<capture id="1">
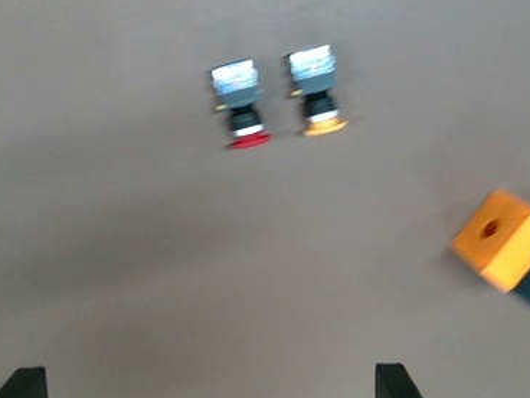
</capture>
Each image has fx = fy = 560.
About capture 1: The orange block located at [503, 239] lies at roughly 50.4 cm from the camera.
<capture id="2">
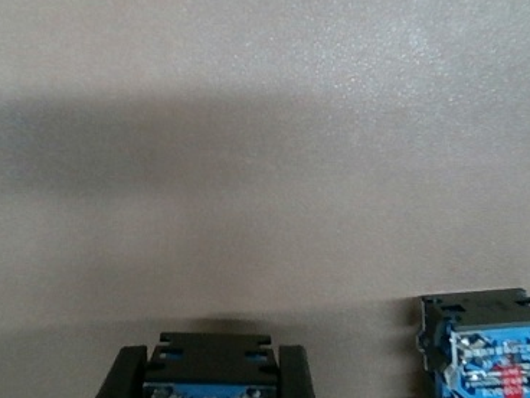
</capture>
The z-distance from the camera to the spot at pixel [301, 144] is 16.3 cm.
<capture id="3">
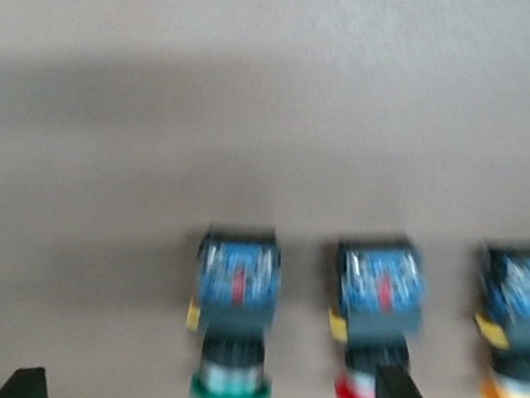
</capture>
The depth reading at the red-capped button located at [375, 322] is 24.0 cm.
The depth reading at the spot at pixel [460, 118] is 24.6 cm.
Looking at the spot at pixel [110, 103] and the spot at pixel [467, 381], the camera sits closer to the spot at pixel [110, 103].
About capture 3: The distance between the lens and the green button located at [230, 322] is 24.0 cm.
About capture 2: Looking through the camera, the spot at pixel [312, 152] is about 16.4 cm away.
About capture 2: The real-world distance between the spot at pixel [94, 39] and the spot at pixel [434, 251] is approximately 11.8 cm.
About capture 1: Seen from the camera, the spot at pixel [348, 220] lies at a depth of 55.8 cm.
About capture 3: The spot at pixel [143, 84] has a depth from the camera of 23.9 cm.
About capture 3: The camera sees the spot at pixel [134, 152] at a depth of 24.7 cm.
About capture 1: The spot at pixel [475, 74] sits 52.7 cm from the camera.
